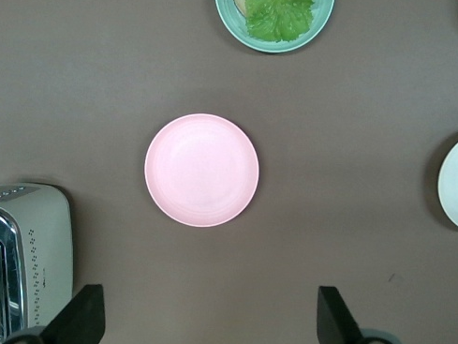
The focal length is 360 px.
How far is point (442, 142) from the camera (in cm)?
65.8
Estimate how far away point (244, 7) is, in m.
0.59
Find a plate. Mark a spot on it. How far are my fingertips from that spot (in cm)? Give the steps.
Where the fingertips would meet: pixel (210, 308), depth ≈ 16.4 cm
Plate: pixel (202, 167), depth ≈ 65.7 cm
Forward = object depth - fingertip depth = 65.7 - 16.4 = 49.3 cm
Right of the fingertips ≈ -4.5 cm
Down from the fingertips ≈ -6.9 cm
Distance = √(forward² + right² + down²) = √(49.3² + (-4.5)² + (-6.9)²) = 50.0 cm
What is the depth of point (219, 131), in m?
0.65
